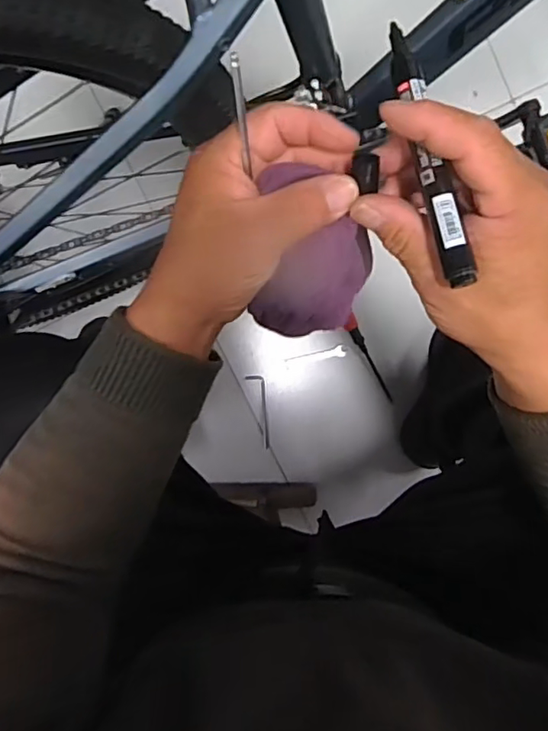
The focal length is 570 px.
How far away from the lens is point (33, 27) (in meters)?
0.305

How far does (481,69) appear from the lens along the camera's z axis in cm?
89.4

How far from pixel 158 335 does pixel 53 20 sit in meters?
0.185

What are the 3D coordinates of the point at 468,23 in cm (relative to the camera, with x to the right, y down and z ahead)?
(16.3, -28.8, 47.6)

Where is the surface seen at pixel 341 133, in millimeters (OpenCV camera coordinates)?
(36, -123, 300)

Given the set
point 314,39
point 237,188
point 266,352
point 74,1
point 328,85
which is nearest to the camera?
point 237,188

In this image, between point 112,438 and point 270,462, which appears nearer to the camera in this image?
point 112,438

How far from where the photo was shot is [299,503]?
903mm

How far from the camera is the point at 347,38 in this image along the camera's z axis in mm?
962

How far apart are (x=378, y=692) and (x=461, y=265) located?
217 mm

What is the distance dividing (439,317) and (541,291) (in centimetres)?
5.0

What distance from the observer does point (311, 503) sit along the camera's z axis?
91.0 cm

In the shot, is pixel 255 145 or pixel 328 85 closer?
pixel 255 145

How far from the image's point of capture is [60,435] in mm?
329

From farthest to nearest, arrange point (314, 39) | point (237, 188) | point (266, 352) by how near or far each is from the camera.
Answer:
point (266, 352) > point (314, 39) > point (237, 188)

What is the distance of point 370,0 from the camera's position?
92.9cm

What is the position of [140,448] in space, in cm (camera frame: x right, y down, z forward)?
(-8.1, 5.0, 34.2)

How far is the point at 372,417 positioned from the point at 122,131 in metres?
0.644

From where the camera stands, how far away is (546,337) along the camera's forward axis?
11.72 inches

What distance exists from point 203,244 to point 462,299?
134mm

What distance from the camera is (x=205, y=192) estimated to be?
11.47 inches

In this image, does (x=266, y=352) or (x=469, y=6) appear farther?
(x=266, y=352)

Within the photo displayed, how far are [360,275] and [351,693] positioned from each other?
0.225 meters
